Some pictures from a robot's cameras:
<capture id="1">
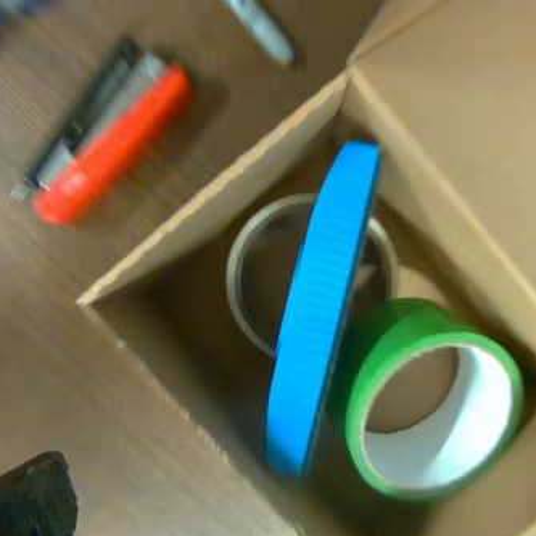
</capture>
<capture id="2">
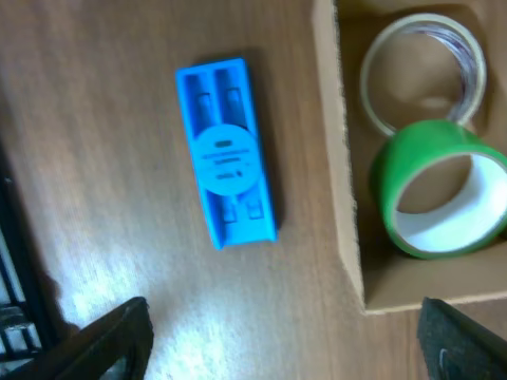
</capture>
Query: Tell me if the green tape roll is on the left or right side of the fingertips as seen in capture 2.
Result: right
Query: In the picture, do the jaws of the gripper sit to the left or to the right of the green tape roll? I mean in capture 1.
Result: left
